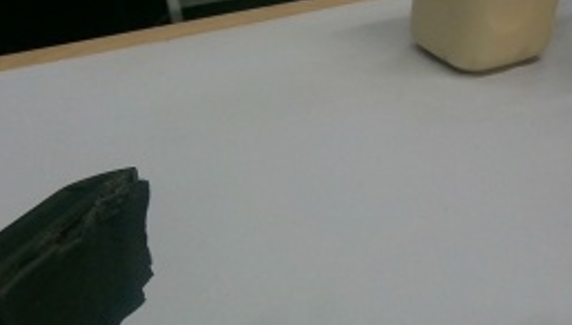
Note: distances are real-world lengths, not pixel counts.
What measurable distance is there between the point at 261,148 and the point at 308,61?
0.385ft

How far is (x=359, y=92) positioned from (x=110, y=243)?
0.845 feet

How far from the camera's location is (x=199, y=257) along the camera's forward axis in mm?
211

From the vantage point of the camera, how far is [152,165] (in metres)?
0.271

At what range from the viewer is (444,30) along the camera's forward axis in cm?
32.2

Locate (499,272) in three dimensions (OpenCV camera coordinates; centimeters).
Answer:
(8.6, 4.4, 18.6)

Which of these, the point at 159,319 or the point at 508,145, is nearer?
the point at 159,319

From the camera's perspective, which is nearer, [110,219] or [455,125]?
[110,219]

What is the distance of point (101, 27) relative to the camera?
167.8cm

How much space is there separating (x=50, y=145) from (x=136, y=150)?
5.5 cm

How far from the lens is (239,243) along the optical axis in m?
0.215

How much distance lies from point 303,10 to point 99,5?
4.396 feet

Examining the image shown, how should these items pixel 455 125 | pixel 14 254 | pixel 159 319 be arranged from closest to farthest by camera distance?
pixel 14 254, pixel 159 319, pixel 455 125

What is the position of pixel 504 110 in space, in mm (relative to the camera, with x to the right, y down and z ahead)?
(134, -32, 285)

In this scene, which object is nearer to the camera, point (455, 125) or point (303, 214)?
point (303, 214)

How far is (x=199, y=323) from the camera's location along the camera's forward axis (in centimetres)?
18.3

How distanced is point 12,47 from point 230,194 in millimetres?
1641

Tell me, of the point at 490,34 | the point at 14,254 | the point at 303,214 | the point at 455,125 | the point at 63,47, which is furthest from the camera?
the point at 63,47

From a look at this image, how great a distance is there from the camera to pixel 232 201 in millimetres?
239

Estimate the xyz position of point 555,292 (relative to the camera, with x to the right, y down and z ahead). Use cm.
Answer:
(10.4, 5.0, 17.5)

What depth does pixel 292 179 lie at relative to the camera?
0.249 meters

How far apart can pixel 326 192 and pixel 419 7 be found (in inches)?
7.10

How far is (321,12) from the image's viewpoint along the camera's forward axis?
45.4 cm
